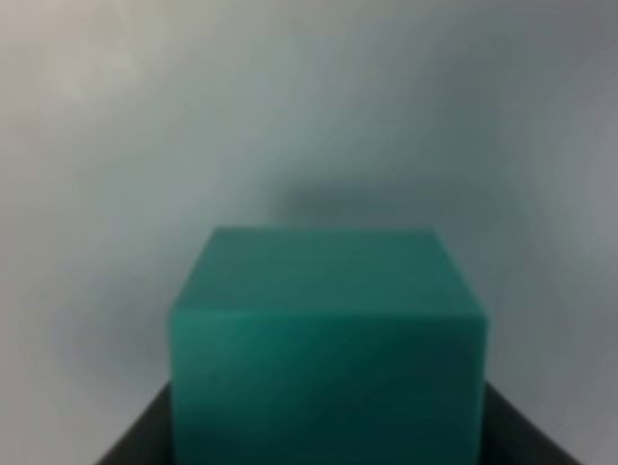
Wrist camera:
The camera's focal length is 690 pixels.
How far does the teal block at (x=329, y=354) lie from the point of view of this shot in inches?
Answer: 4.0 inches
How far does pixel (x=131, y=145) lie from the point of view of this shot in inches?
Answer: 6.5 inches
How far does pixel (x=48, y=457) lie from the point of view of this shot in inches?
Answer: 3.6 inches
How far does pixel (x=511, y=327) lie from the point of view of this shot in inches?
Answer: 7.6 inches
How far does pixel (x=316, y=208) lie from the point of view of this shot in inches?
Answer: 6.9 inches
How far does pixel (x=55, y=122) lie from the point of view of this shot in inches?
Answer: 6.4 inches
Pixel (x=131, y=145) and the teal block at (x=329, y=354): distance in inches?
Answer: 3.4 inches
